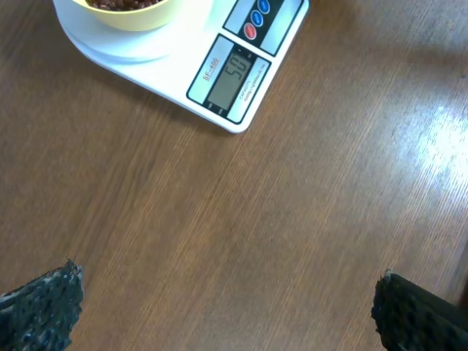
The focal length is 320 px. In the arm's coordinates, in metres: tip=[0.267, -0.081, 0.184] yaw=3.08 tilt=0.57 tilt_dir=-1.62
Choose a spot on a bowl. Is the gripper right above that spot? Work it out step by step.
Bowl: at (147, 19)
Where the gripper would land: (233, 238)
Offset right in the image ≈ -0.068 m
Offset up in the image ≈ 0.169 m
Image right, in the arm's axes = (cos(yaw), sin(yaw)) = (cos(3.08), sin(3.08)) = (-0.998, 0.062)
Image up, in the arm's axes = (-sin(yaw), cos(yaw)) = (-0.062, -0.998)
Move = offset right · image right + offset up · image up = -0.068 · (-0.998, 0.062) + 0.169 · (-0.062, -0.998) = (0.057, -0.173) m
Target = tip + move = (0.267, -0.081) + (0.057, -0.173) = (0.324, -0.254) m
Length of the move = √(0.057² + (-0.173)²) = 0.182 m
Lined up (within 0.02 m)? 0.182 ≥ 0.02, so no
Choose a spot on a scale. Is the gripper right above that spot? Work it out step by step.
Scale: at (206, 59)
Where the gripper would land: (233, 238)
Offset right in the image ≈ -0.027 m
Offset up in the image ≈ 0.160 m
Image right, in the arm's axes = (cos(yaw), sin(yaw)) = (cos(3.08), sin(3.08)) = (-0.998, 0.062)
Image up, in the arm's axes = (-sin(yaw), cos(yaw)) = (-0.062, -0.998)
Move = offset right · image right + offset up · image up = -0.027 · (-0.998, 0.062) + 0.160 · (-0.062, -0.998) = (0.017, -0.161) m
Target = tip + move = (0.267, -0.081) + (0.017, -0.161) = (0.284, -0.242) m
Length of the move = √(0.017² + (-0.161)²) = 0.162 m
Lined up (within 0.02 m)? 0.162 ≥ 0.02, so no
